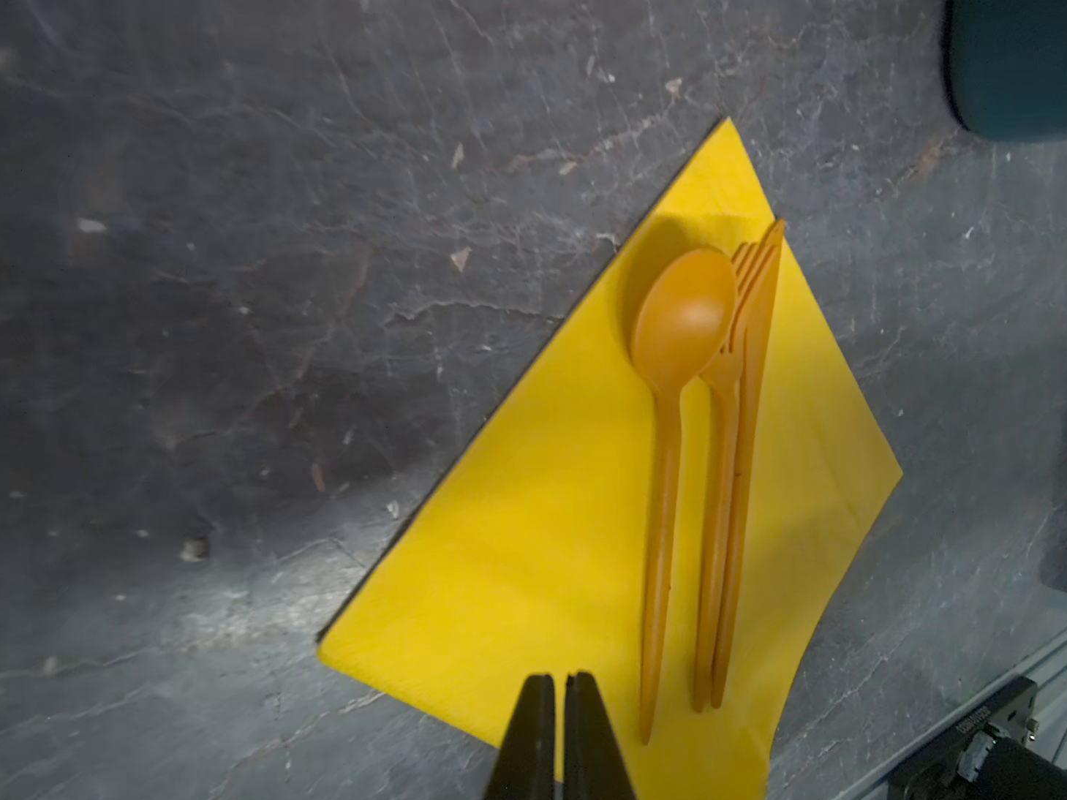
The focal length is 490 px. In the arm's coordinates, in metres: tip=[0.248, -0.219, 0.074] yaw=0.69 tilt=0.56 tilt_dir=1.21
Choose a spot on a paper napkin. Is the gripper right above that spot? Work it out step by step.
Paper napkin: at (530, 547)
Spot straight below the gripper: (450, 565)
Gap right in the image ≈ 0.026 m
Gap up in the image ≈ 0.000 m
Image right, in the arm's axes = (cos(yaw), sin(yaw)) = (cos(0.69), sin(0.69)) = (0.771, 0.637)
Image up, in the arm's axes = (-sin(yaw), cos(yaw)) = (-0.637, 0.771)
Move = gap right · image right + gap up · image up = 0.026 · (0.771, 0.637) + 0.000 · (-0.637, 0.771) = (0.020, 0.017) m
Goal = tip + move = (0.248, -0.219) + (0.020, 0.017) = (0.268, -0.202) m
Length of the move = √(0.020² + 0.017²) = 0.026 m
Lined up (within 0.02 m)? 0.026 ≥ 0.02, so no
